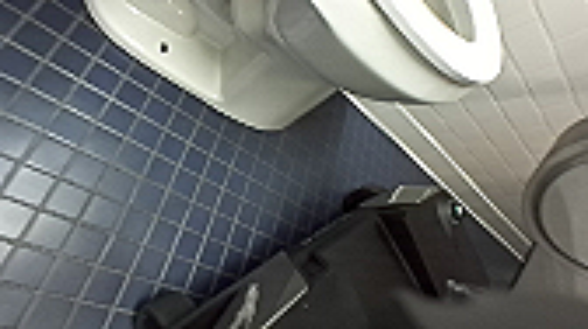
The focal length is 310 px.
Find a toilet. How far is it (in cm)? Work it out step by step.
Position in the image: (260, 54)
Edge pixels: (148, 64), (498, 64)
Span in pixels = 498 - 148 = 350 px
Actual span ~ 60.5 cm
Depth = focal length * actual span / span in pixels = 310 * 60.5 / 350 = 53.6 cm
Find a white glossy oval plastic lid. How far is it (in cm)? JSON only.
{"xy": [467, 57], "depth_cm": 42.2}
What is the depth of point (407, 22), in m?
0.341
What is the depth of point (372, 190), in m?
0.843
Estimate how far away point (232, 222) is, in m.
0.678
